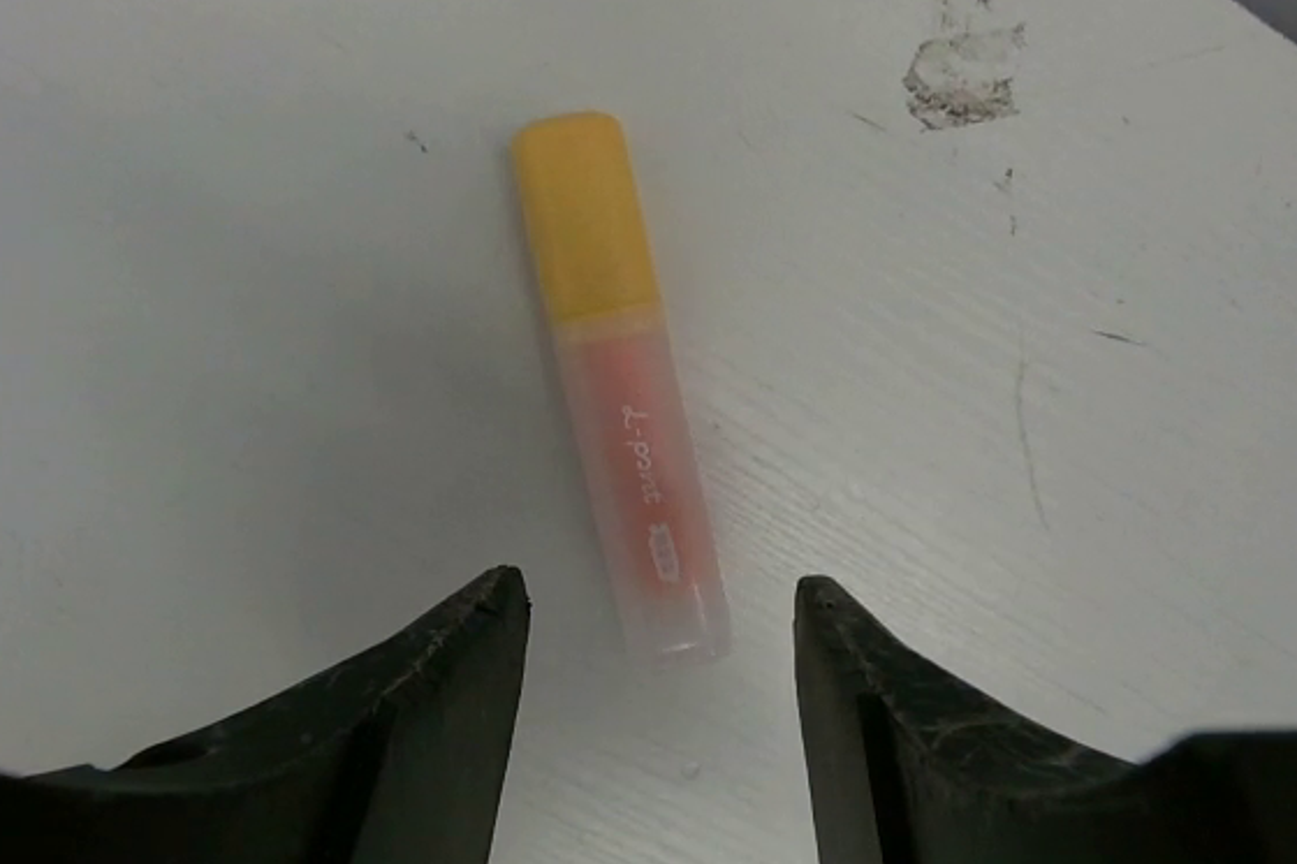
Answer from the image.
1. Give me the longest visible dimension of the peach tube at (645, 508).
11.6 cm
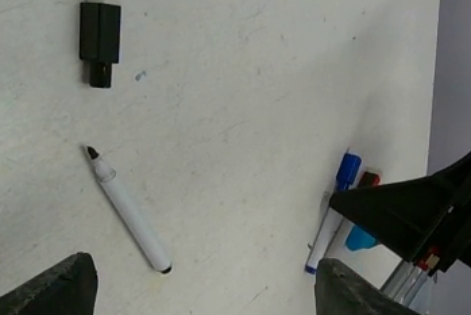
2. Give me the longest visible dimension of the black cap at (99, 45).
3.3 cm
